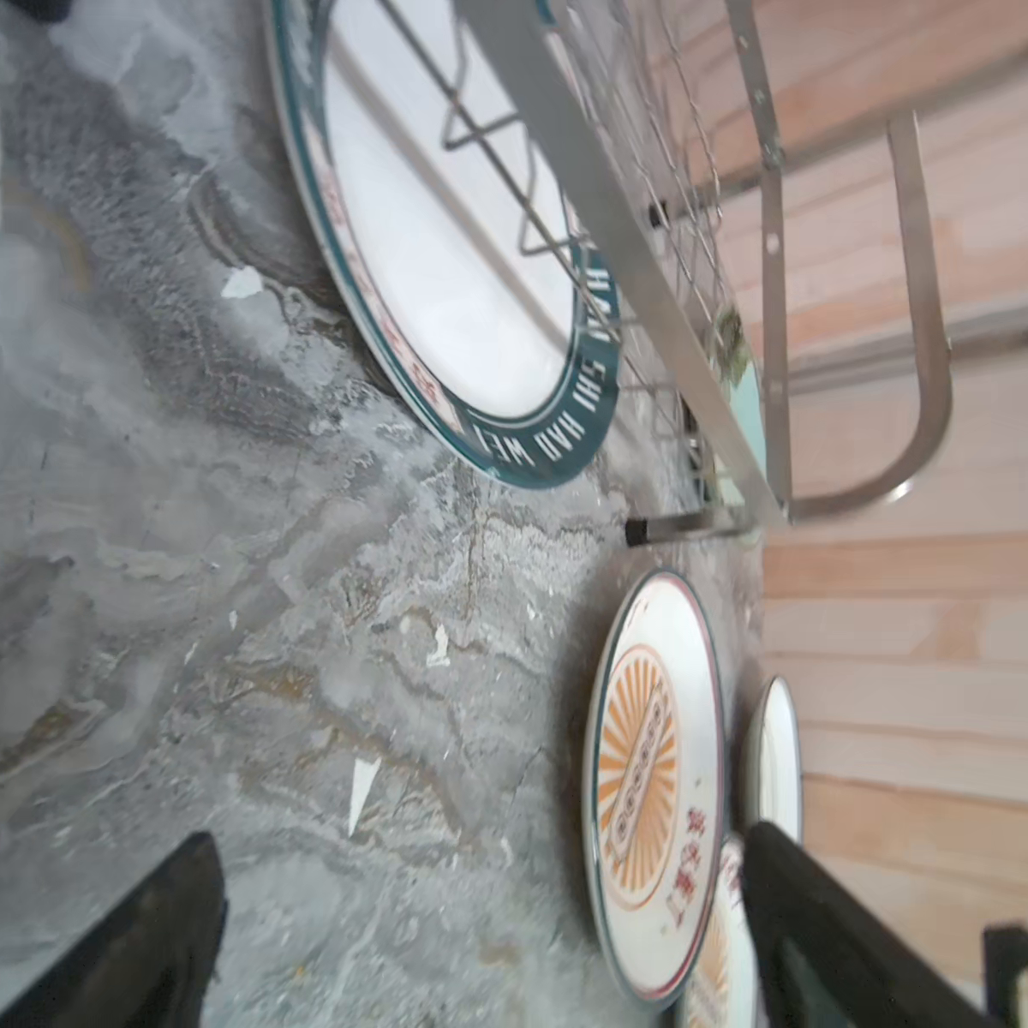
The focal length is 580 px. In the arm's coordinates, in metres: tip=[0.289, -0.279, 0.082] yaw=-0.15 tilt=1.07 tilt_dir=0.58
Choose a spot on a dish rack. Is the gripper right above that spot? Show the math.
Dish rack: at (586, 58)
Spot straight below the gripper: (231, 795)
Offset right in the picture ~ 0.190 m
Offset up in the picture ~ 0.342 m
Picture right, in the arm's axes = (cos(yaw), sin(yaw)) = (cos(-0.15), sin(-0.15)) = (0.989, -0.149)
Picture up, in the arm's axes = (-sin(yaw), cos(yaw)) = (0.149, 0.989)
Move = offset right * picture right + offset up * picture up = 0.190 * (0.989, -0.149) + 0.342 * (0.149, 0.989) = (0.239, 0.310) m
Goal = tip + move = (0.289, -0.279) + (0.239, 0.310) = (0.528, 0.031) m
Length of the move = sqrt(0.239**2 + 0.310**2) = 0.391 m
Lined up (within 0.02 m)? 0.391 >= 0.02, so no
